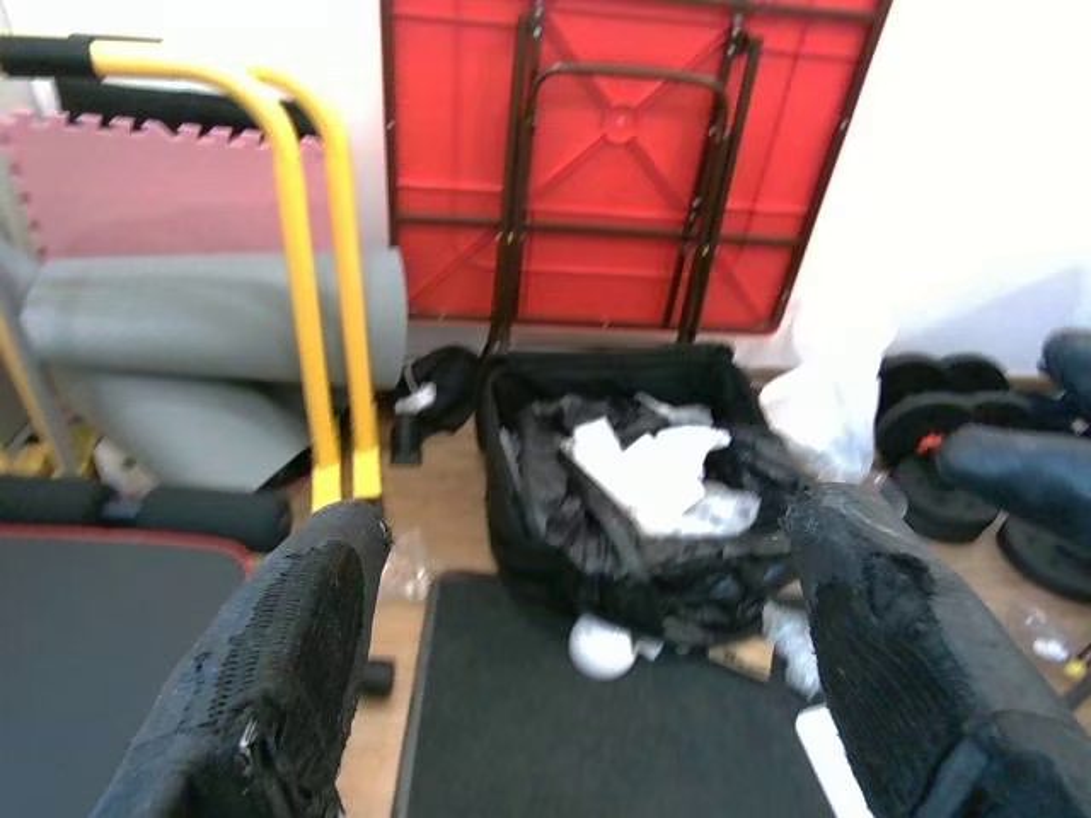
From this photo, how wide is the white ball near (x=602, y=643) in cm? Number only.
10.2

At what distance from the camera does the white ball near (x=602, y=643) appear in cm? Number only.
104.3

